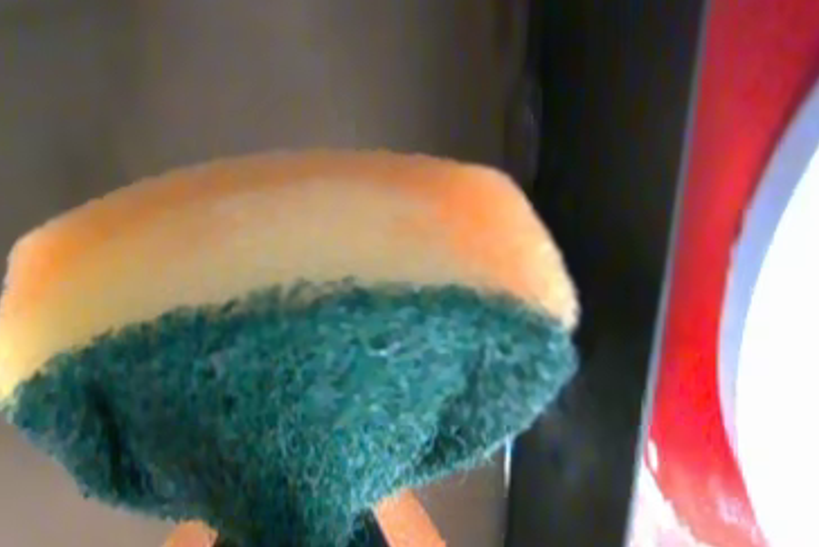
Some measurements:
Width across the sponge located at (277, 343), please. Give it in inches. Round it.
2 in
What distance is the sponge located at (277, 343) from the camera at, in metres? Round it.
0.06 m
